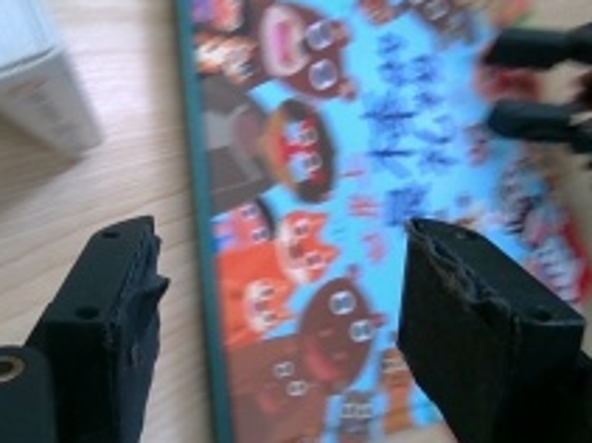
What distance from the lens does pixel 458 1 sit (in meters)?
0.356

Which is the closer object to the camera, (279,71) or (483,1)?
(279,71)

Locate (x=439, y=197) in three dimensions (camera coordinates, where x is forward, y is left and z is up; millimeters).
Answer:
(316, -70, 11)

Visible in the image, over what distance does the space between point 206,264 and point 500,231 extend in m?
0.190

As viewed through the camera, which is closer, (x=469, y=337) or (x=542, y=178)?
(x=469, y=337)

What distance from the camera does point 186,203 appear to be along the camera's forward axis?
9.45 inches

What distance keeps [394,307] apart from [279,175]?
0.083 meters

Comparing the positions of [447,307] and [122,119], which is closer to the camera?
[447,307]

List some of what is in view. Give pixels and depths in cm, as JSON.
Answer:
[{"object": "blue book", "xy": [329, 133], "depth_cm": 27.0}]

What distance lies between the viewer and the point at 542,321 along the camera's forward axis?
0.077 metres

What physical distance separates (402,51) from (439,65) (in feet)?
0.095

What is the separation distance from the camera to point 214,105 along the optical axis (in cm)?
23.1

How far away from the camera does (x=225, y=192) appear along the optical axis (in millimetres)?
228

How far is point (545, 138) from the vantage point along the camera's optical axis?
0.338 m

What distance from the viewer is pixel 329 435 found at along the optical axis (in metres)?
0.243

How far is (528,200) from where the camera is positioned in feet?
1.222

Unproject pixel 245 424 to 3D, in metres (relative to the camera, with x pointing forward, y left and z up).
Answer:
(0.217, 0.019, -0.074)

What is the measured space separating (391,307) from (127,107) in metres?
0.143
